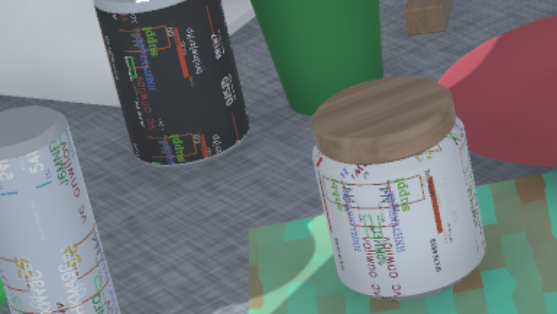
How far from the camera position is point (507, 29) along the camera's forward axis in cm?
136.5

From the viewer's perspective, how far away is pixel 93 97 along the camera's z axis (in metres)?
1.391

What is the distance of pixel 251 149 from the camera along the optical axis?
1.282 metres

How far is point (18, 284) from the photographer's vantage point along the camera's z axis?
1.058 metres

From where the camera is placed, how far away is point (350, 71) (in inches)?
50.73

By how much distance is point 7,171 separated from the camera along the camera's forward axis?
1.026m

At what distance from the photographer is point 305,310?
109.4 cm
